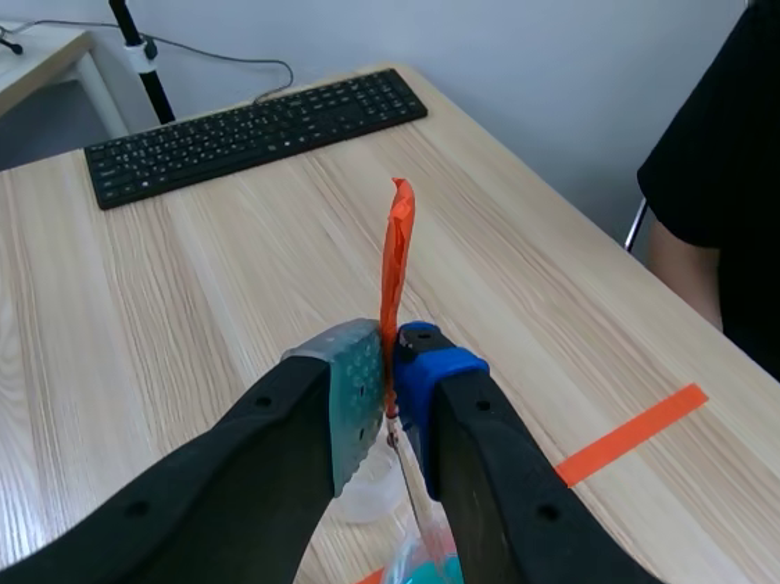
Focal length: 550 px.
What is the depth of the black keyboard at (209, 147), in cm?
69.2
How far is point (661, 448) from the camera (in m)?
0.43
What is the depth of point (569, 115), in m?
0.84
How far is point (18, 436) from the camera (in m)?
0.45
